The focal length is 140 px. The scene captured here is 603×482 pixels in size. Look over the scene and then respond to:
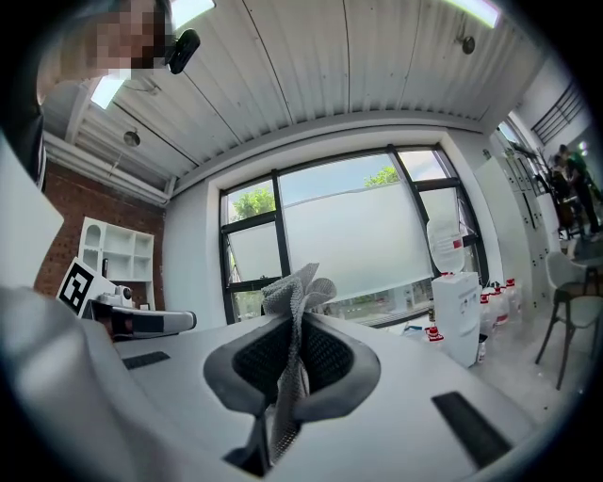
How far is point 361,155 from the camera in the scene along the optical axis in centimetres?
164.3

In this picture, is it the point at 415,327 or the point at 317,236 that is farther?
the point at 317,236

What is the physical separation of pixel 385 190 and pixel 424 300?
139.3 centimetres

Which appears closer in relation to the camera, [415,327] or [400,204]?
[415,327]

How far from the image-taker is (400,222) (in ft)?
4.684

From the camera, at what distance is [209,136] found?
1.340m

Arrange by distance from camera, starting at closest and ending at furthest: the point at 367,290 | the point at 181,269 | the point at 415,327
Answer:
the point at 415,327
the point at 367,290
the point at 181,269

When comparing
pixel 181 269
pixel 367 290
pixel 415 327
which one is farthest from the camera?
pixel 181 269

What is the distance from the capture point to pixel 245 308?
5.698 feet

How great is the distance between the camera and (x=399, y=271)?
1360 mm

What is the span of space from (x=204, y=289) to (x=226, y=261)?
0.469 metres

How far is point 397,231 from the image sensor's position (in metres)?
1.427

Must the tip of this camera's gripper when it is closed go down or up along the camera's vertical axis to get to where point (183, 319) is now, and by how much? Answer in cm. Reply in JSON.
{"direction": "down", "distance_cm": 3.9}

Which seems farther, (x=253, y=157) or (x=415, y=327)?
(x=253, y=157)

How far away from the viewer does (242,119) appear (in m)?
1.257

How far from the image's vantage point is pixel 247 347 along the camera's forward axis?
61mm

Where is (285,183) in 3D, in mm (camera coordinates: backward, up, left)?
(-1839, 818, 173)

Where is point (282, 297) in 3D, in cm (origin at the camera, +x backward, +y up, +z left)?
(-10.9, -4.4, 1.2)

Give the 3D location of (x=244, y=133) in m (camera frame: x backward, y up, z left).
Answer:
(-1.454, 1.379, 0.665)

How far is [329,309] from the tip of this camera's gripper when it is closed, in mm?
1582

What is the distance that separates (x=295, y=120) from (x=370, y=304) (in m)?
2.331

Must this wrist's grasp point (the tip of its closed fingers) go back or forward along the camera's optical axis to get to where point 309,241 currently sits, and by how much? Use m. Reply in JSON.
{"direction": "forward", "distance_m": 1.535}

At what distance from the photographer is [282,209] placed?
1728 mm

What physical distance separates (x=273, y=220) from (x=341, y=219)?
0.830 meters

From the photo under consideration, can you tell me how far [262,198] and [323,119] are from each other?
129.1 cm

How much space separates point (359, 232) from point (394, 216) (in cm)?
47.0

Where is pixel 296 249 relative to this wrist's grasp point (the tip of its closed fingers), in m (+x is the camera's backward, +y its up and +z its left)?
(-1.554, -0.028, 0.010)
